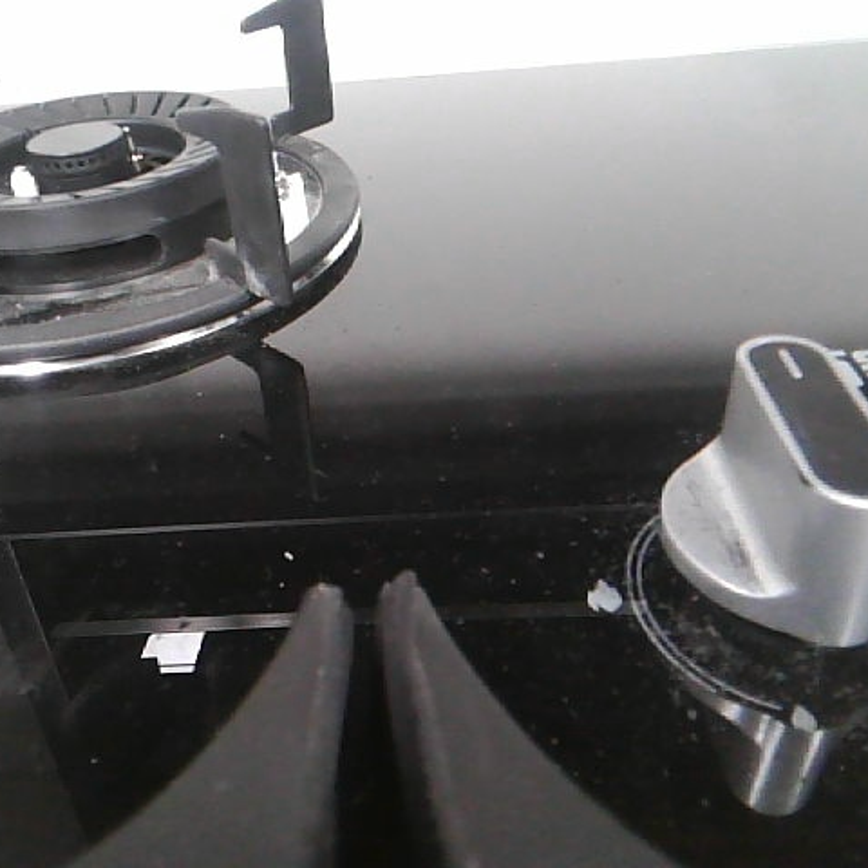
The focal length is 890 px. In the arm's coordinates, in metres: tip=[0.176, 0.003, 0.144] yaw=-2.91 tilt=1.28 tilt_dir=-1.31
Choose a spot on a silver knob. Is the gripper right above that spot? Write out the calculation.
Silver knob: at (798, 490)
Where the gripper would land: (373, 789)
Error right in the picture: about 0.066 m
Error up in the picture: about 0.026 m
Picture right, in the arm's axes = (cos(yaw), sin(yaw)) = (cos(-2.91), sin(-2.91)) = (-0.973, -0.230)
Picture up, in the arm's axes = (-sin(yaw), cos(yaw)) = (0.230, -0.973)
Move = error right * picture right + error up * picture up = 0.066 * (-0.973, -0.230) + 0.026 * (0.230, -0.973) = (-0.058, -0.040) m
Goal = tip + move = (0.176, 0.003) + (-0.058, -0.040) = (0.118, -0.037) m
Distance to move = sqrt((-0.058)^2 + (-0.040)^2) = 0.070 m
Lined up (within 0.02 m)? 0.070 >= 0.02, so no
